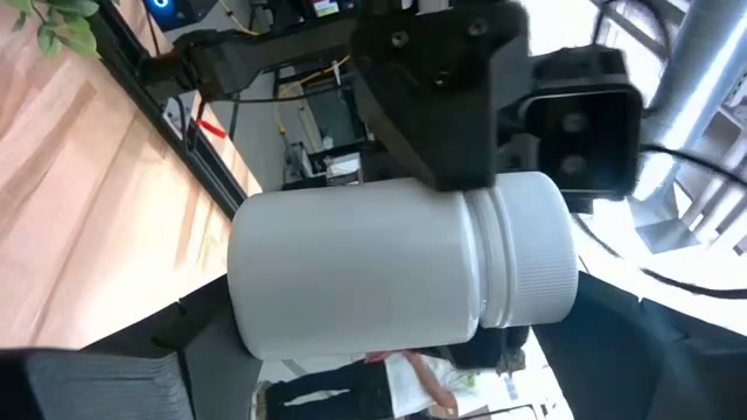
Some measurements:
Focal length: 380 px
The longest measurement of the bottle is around 3 inches.
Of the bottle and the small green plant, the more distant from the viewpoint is the small green plant.
